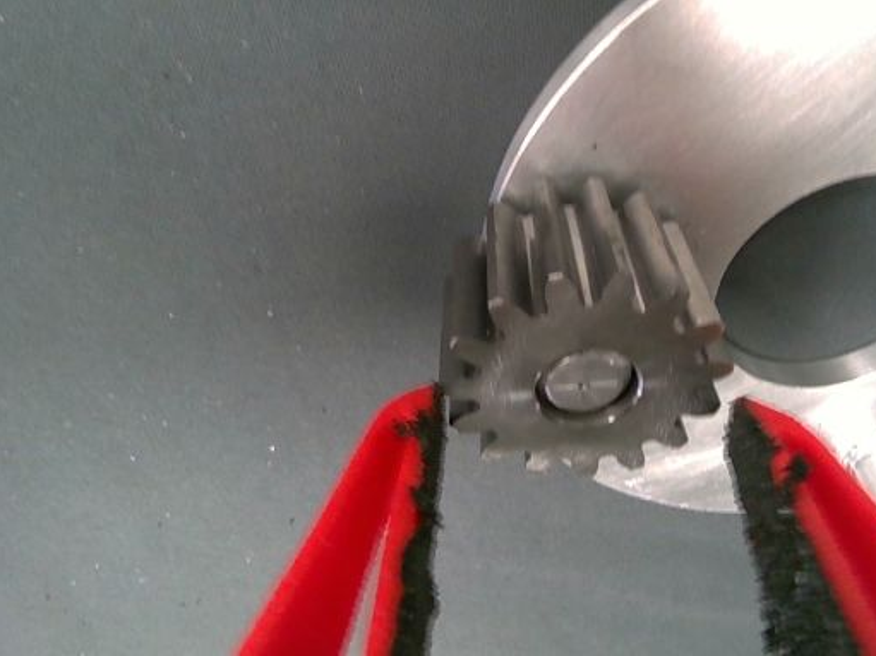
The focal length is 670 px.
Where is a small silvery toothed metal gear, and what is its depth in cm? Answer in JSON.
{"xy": [580, 329], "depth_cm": 8.6}
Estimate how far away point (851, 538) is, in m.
0.07
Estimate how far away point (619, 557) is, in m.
0.18
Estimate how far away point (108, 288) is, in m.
0.12
